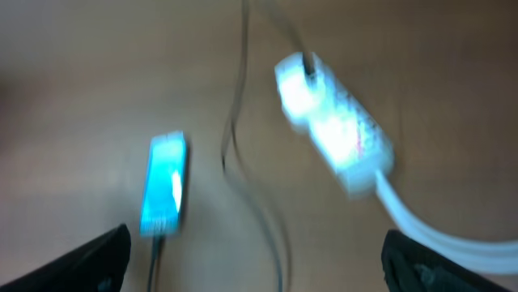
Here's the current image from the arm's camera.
Q: how far are the fingertips from the phone at 167,163? Reply in plain English.
=> The gap is 35.2 cm.
